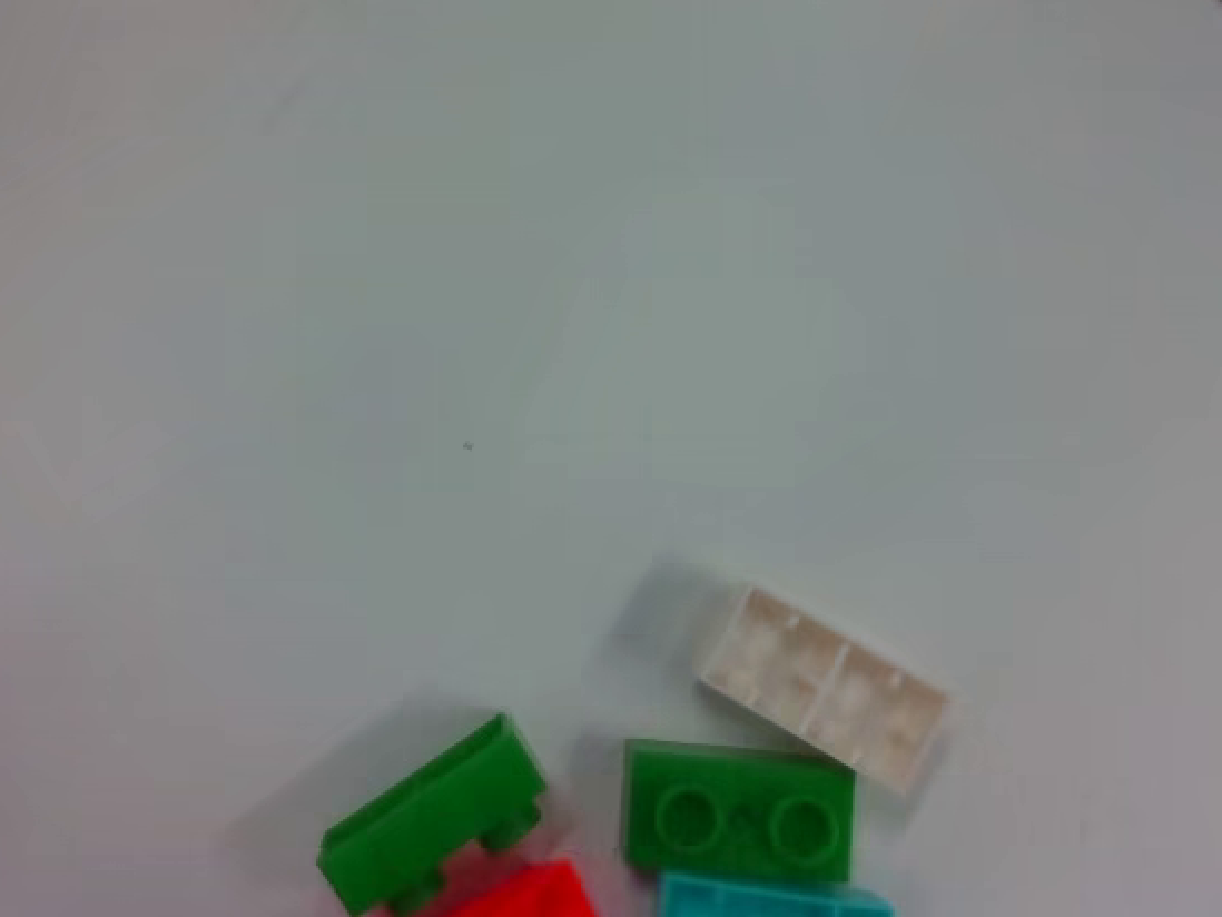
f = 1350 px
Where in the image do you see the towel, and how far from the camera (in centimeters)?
I don't see any towel in this image.
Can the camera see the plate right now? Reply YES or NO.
NO
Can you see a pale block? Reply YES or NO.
YES
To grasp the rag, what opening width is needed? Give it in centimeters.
This photo doesn't show any rag.
